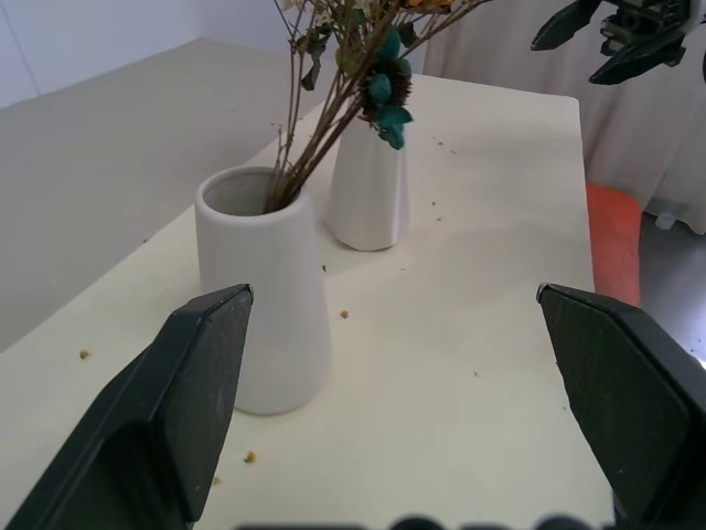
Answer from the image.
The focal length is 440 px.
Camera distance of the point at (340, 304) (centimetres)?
about 34.2cm

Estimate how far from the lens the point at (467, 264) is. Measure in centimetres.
about 38.4cm

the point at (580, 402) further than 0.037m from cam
yes

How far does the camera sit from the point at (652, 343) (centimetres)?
about 6.9cm

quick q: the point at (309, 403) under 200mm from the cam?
no

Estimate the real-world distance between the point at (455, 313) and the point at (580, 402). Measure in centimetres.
about 25.7cm

